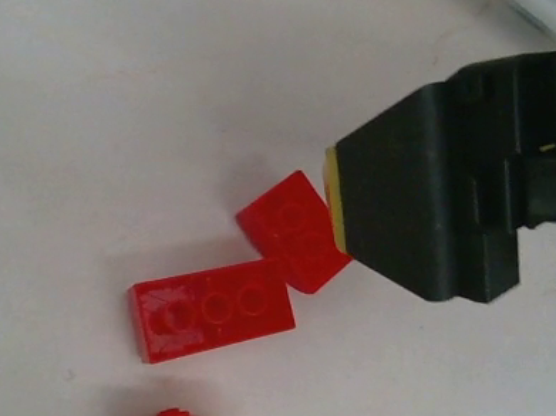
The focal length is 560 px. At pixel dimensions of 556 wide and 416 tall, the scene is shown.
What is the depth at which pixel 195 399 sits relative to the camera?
0.230 meters

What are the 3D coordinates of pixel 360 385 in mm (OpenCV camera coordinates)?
(39, 85, 264)

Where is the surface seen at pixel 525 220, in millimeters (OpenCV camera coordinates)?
(63, 4, 147)

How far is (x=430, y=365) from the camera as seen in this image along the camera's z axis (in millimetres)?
283

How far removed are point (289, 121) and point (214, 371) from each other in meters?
0.128

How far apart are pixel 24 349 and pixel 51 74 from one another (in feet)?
0.387

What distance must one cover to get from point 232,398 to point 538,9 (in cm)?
28.0

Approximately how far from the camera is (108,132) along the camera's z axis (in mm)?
245

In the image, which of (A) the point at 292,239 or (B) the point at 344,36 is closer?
(A) the point at 292,239

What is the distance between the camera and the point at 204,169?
0.259 m

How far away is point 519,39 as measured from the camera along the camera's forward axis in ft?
1.222

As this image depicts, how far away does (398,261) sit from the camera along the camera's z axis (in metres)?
0.164

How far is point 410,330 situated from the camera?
283mm

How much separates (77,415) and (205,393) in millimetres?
53

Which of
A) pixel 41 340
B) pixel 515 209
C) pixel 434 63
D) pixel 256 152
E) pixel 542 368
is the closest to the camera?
pixel 515 209

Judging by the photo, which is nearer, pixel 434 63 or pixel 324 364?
pixel 324 364

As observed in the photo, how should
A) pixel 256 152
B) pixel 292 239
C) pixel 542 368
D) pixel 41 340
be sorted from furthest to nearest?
1. pixel 542 368
2. pixel 256 152
3. pixel 292 239
4. pixel 41 340

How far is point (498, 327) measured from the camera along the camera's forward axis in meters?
0.307

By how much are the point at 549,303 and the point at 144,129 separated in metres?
0.246

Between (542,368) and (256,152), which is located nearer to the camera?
(256,152)

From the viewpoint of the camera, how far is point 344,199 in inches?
6.97

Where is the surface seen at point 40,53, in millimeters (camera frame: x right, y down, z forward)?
(-103, -67, 241)

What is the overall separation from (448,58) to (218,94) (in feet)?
0.492
